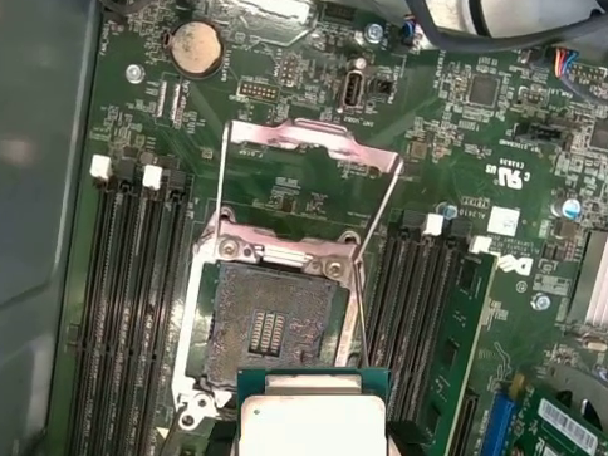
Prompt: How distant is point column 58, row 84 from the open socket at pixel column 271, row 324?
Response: 12.8 cm

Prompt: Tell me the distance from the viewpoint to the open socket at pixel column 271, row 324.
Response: 21.9 cm

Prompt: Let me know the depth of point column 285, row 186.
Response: 21.8 cm

